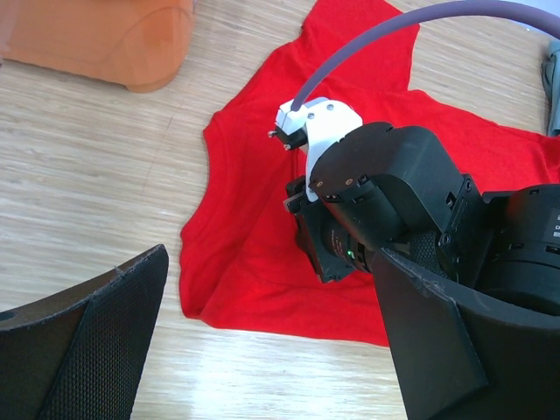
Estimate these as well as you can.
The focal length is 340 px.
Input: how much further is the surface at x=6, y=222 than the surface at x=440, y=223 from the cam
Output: approximately 6.2 in
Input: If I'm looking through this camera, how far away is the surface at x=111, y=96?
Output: approximately 15.3 in
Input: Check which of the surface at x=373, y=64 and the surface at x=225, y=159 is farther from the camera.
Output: the surface at x=373, y=64
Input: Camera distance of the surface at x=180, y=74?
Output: approximately 16.5 in
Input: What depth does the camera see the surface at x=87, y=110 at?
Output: approximately 14.8 in
